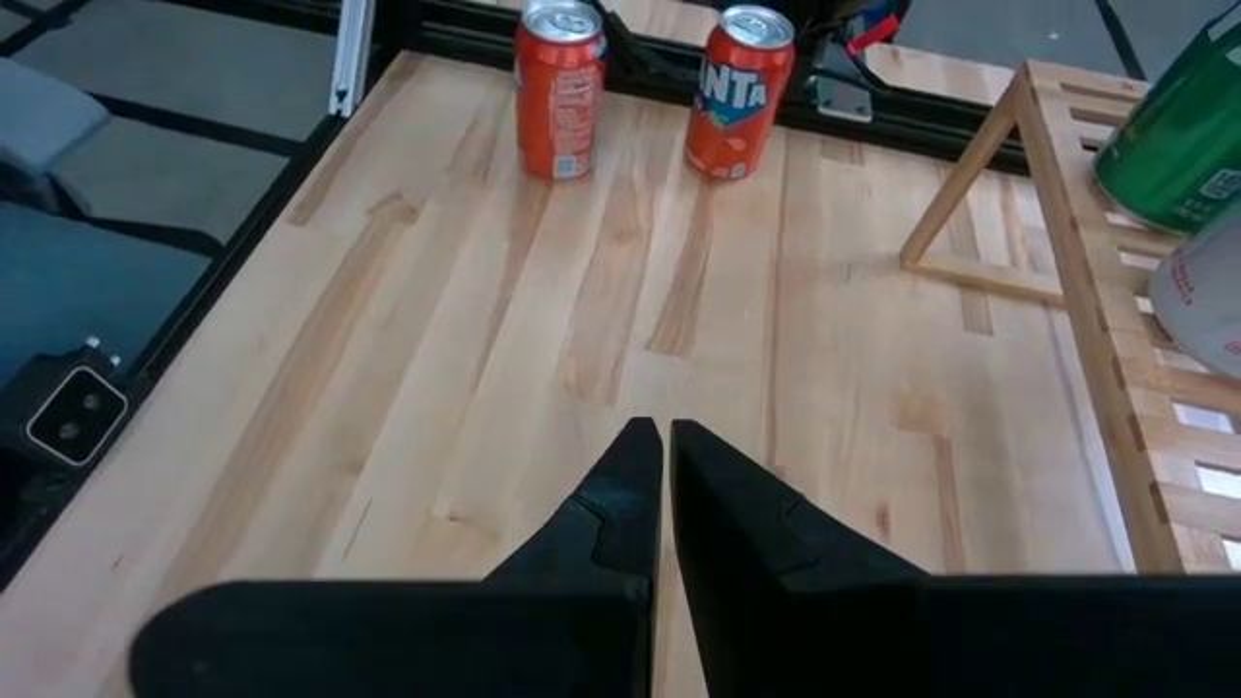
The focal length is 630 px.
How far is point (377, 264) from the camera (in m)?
0.447
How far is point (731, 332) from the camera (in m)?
0.443
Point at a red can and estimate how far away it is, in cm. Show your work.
Location: (747, 64)
Opposite edges: (701, 83), (778, 102)
Span in pixels = sqrt((778 - 701)**2 + (102 - 83)**2) = 79 px
Actual span ~ 5.9 cm
Distance = focal length * actual span / span in pixels = 630 * 5.9 / 79 = 47.1 cm
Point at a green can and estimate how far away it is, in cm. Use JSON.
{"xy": [1170, 156], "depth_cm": 26.5}
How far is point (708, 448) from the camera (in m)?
0.089
